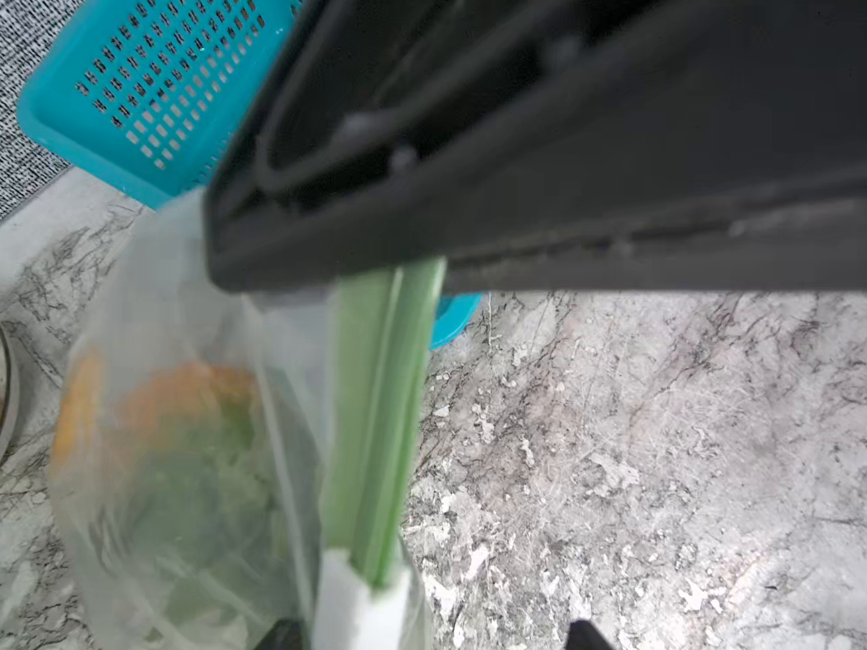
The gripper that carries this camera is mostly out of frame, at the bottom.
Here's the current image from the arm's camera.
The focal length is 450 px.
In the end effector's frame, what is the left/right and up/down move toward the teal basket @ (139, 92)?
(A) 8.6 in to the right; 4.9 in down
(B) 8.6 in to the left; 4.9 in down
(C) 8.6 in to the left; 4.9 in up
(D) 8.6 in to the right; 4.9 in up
C
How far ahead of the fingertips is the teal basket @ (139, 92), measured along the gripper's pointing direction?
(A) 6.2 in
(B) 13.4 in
B
